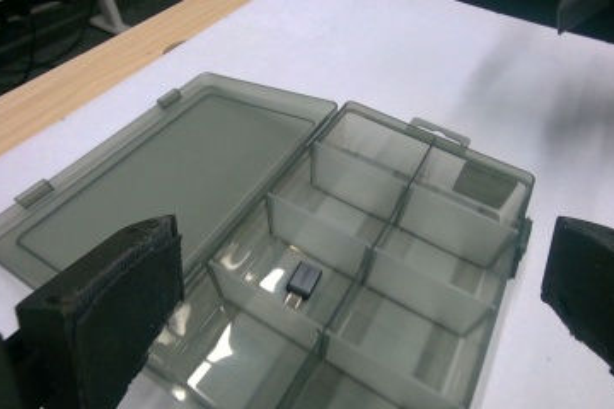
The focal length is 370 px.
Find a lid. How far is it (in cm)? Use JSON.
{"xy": [196, 157], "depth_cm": 26.6}
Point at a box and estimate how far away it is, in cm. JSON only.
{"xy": [352, 191], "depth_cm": 24.1}
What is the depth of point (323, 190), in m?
0.255
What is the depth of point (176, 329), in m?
0.193
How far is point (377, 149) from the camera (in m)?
0.266
